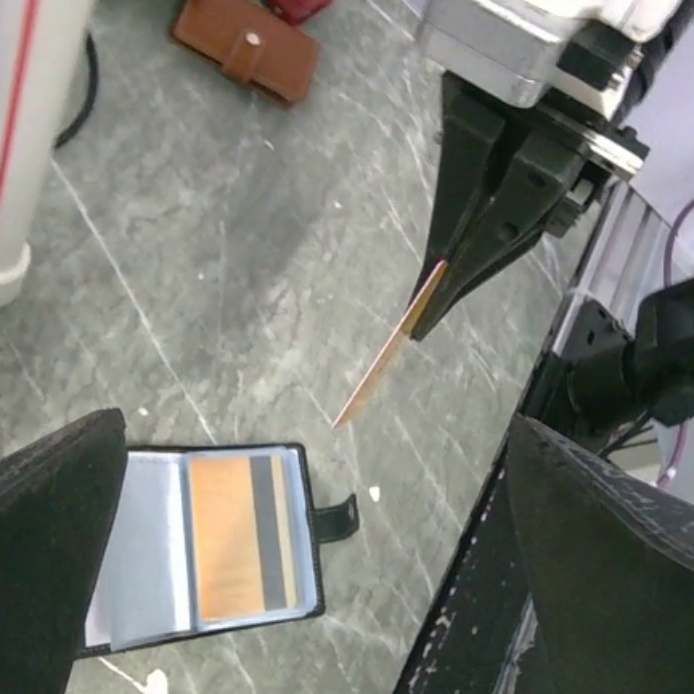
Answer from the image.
Prompt: Should a person facing the camera turn right to look at the card holder at (227,29)?
Response: yes

Prompt: Moving the card holder at (227,29) away from the photo's centre by pulling: which side is the puller on, right or left?
Response: left

